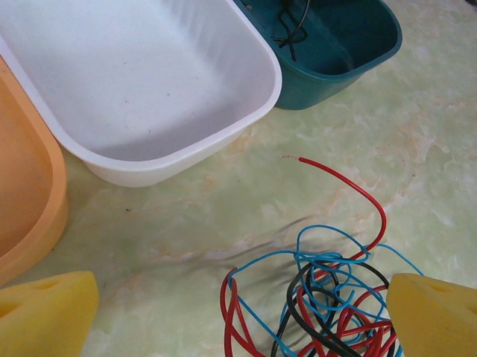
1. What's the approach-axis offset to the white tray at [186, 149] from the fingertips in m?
approximately 0.09 m
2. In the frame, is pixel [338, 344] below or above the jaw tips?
below
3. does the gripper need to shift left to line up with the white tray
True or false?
true
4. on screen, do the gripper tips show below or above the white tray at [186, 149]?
below
